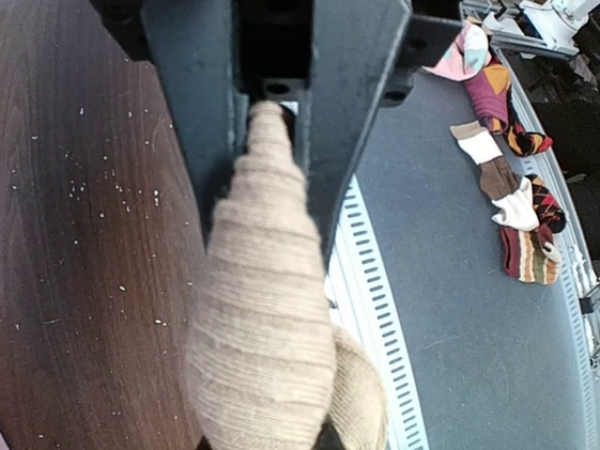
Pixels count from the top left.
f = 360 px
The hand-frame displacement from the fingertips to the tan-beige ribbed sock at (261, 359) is 2mm to the left, 41mm up and 24mm back.
